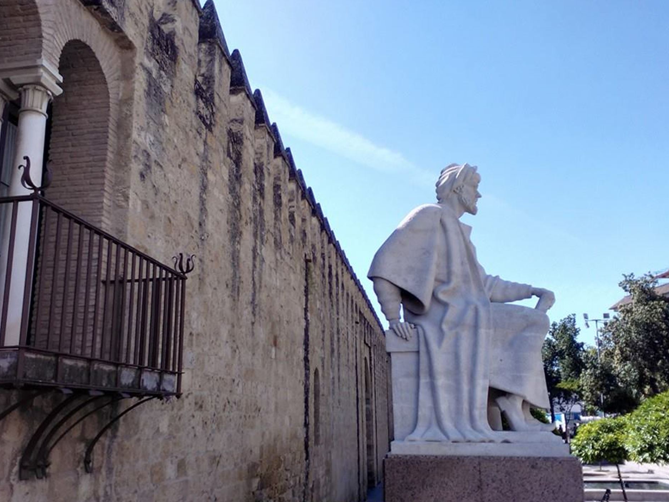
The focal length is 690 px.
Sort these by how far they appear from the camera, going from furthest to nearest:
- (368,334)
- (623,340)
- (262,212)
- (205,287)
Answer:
(623,340)
(368,334)
(262,212)
(205,287)

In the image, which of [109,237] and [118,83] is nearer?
[109,237]

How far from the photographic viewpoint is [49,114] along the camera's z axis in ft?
17.0

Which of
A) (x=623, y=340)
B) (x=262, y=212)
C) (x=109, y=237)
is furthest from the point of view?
(x=623, y=340)

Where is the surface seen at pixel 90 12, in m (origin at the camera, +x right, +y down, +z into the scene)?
(-1.76, -1.71, 4.92)

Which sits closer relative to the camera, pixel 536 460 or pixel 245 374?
pixel 536 460

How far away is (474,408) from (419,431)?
41cm

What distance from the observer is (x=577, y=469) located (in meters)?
4.29

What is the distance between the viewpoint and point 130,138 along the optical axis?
5.17 metres

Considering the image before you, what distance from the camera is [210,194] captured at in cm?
691

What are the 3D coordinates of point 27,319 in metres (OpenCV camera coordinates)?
(-1.42, 0.32, 3.16)

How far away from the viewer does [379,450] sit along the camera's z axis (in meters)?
25.2

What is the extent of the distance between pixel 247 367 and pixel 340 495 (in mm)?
7754

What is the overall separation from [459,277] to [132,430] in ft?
8.68

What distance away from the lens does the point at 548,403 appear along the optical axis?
4.86m

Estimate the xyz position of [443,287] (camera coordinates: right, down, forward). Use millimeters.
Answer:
(802, 265, 5049)

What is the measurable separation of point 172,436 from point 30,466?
191 centimetres

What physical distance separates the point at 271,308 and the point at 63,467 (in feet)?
16.7

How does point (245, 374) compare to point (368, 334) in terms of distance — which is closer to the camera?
point (245, 374)

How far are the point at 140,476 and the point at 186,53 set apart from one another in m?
3.83

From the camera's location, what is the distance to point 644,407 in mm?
15728

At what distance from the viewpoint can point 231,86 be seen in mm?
8251

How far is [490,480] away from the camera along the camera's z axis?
172 inches
